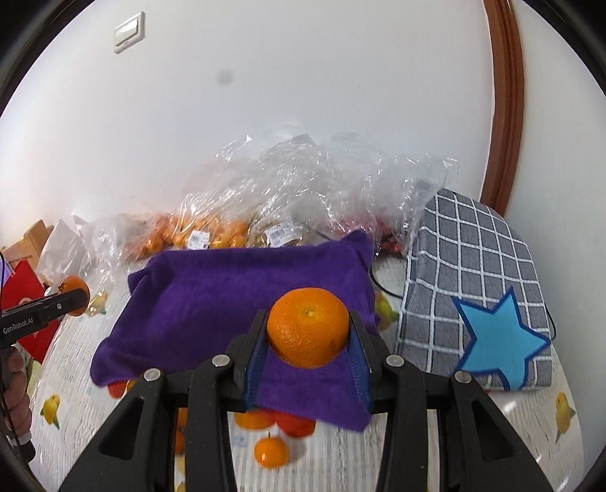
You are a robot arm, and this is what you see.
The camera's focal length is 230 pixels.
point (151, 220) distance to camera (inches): 17.1
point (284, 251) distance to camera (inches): 13.7
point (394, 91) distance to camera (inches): 13.2
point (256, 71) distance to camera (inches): 12.5
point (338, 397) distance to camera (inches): 6.8
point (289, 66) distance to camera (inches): 12.4
